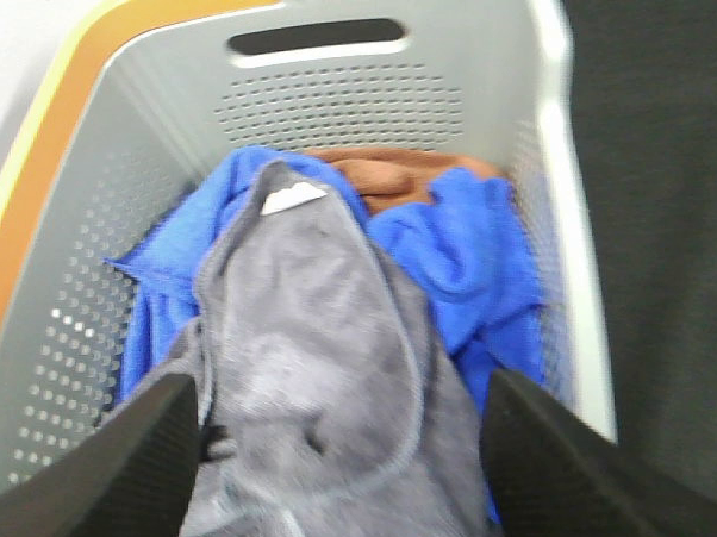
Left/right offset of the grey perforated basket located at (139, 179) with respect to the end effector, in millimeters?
It comes to 125 mm to the left.

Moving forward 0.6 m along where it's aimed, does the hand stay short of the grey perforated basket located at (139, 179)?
no

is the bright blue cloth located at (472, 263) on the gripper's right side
yes

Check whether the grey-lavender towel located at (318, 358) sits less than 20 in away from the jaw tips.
yes

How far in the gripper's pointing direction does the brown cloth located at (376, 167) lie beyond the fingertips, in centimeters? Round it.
About 32 cm along the axis.

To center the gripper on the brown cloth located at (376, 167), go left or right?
I'd say right.

